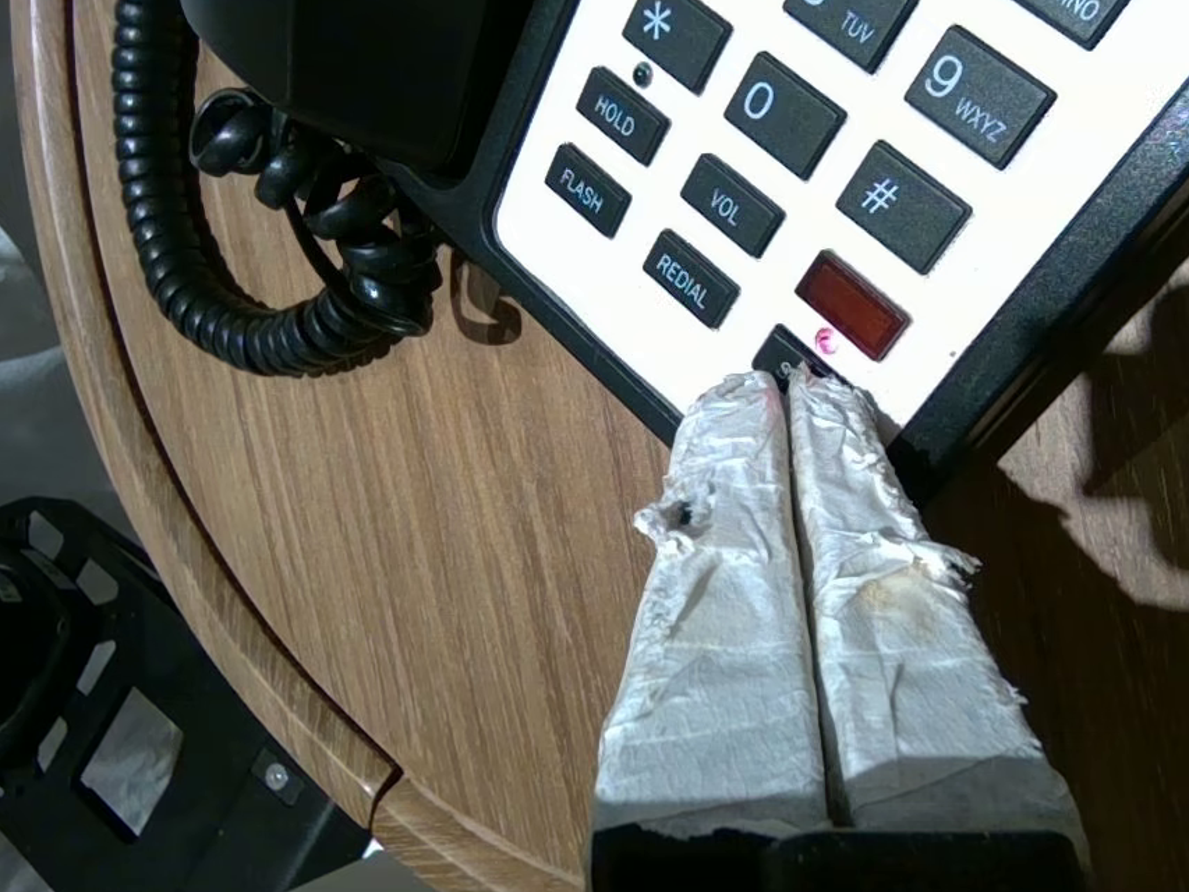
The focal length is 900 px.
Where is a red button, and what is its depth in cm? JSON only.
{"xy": [852, 304], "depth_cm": 11.8}
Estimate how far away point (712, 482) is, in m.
0.099
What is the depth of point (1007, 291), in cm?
10.7
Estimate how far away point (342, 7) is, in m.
0.117
